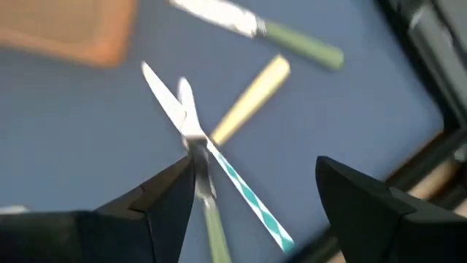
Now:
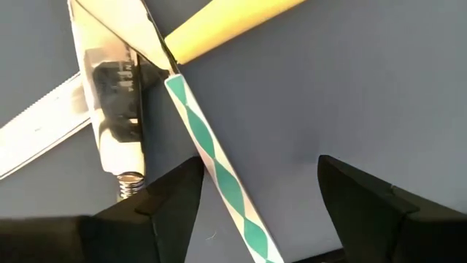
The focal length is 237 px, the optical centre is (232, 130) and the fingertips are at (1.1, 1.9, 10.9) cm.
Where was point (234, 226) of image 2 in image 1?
[255, 214]
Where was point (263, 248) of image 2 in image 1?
[275, 228]
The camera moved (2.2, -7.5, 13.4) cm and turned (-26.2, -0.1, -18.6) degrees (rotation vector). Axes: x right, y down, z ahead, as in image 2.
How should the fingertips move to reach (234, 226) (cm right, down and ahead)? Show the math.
In image 1: (255, 214)
Lens distortion: small
Corrected for the turn = (255, 214) rotated by (26.2, 0.1, 18.6) degrees = (245, 107)
Parallax in y = 107 − 226 = -119 px
Pixels from centre = 107 − 130 = -23 px
Depth = (focal length × move down − pixels from centre × move ahead) / parallax = (237 × (-7.5) − (-23) × 13.4) / (-119) = (-1777.5 − (-308.2)) / (-119) = -1469.3 / (-119) = 12.3 cm
Right of the camera = (x − centre x) × depth / focal length = (234 − 232) × 12.3 / 237 = 0.1 cm
Down from the camera = (y − centre y) × depth / focal length = (226 − 130) × 12.3 / 237 = 5.0 cm
Offset = (right, down, depth) − fingertips = (0.1, 5.0, 12.3) − (1.1, 1.9, 10.9) = (-1.0, 3.1, 1.4) cm
Between the fingers? no
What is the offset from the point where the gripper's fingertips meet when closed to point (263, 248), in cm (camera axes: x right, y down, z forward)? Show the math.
In image 1: (275, 228)
Lens distortion: small
Corrected for the turn = (275, 228) rotated by (26.2, 0.1, 18.6) degrees = (258, 124)
Parallax in y = 124 − 248 = -124 px
Pixels from centre = 124 − 130 = -6 px
Depth = (focal length × move down − pixels from centre × move ahead) / parallax = (237 × (-7.5) − (-6) × 13.4) / (-124) = (-1777.5 − (-80.4)) / (-124) = -1697.1 / (-124) = 13.7 cm
Right of the camera = (x − centre x) × depth / focal length = (263 − 232) × 13.7 / 237 = 1.8 cm
Down from the camera = (y − centre y) × depth / focal length = (248 − 130) × 13.7 / 237 = 6.8 cm
Offset = (right, down, depth) − fingertips = (1.8, 6.8, 13.7) − (1.1, 1.9, 10.9) = (0.7, 4.9, 2.8) cm
Between the fingers? no
